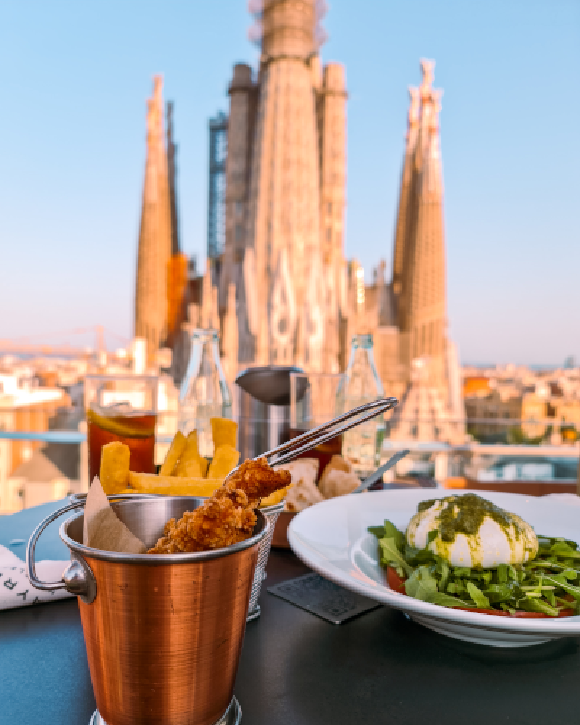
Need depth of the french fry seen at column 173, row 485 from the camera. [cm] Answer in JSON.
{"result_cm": 47.2}
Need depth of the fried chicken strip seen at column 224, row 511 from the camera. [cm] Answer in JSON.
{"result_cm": 35.0}
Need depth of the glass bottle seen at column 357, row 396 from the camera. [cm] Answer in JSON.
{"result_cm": 85.1}
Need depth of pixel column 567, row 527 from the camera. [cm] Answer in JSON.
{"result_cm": 60.0}
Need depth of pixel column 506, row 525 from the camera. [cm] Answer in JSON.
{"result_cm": 50.4}
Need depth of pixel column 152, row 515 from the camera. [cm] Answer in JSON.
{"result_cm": 40.0}
